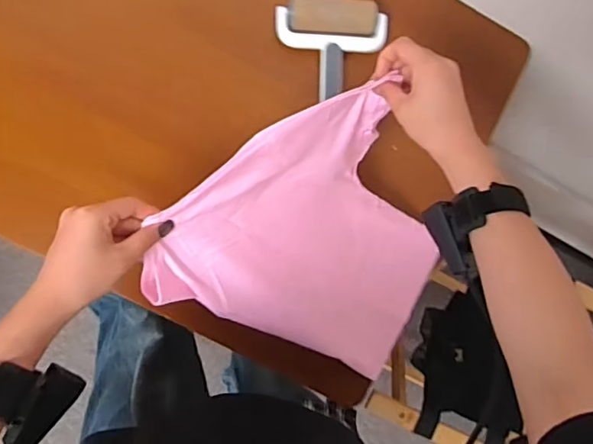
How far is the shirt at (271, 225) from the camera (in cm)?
61.4
